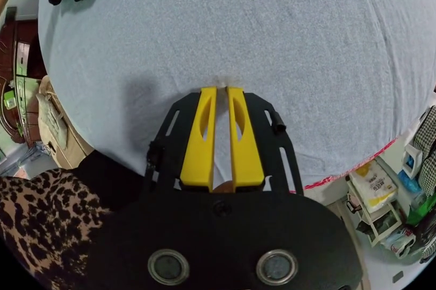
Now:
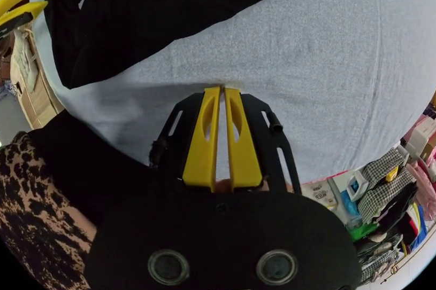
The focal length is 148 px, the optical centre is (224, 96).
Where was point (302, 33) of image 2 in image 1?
[277, 4]
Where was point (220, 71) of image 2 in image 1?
[214, 67]
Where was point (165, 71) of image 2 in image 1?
[168, 83]
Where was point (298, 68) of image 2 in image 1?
[289, 38]
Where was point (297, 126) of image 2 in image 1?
[315, 102]
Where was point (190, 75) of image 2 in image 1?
[188, 80]
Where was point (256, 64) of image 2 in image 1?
[245, 49]
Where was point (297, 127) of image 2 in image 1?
[316, 103]
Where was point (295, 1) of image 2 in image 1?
out of view
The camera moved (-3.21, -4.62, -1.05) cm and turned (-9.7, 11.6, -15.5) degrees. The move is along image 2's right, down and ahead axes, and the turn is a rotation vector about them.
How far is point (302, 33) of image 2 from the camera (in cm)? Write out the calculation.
In image 1: (277, 4)
Lens distortion: too large to triangulate
Depth: about 16.9 cm
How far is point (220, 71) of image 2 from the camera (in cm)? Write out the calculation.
In image 1: (214, 67)
Lens distortion: small
With the camera's turn undone = (214, 67) rotated by (9.7, -11.6, 15.5) degrees = (195, 33)
Parallax in y = 33 - 71 = -38 px
Pixels from centre = 33 - 96 = -63 px
Depth = (focal length * move down - pixels from centre * move ahead) / parallax = (148 * (-4.62) - (-63) * (-1.05)) / (-38) = (-683.76 - 66.15) / (-38) = -749.91 / (-38) = 19.7 cm
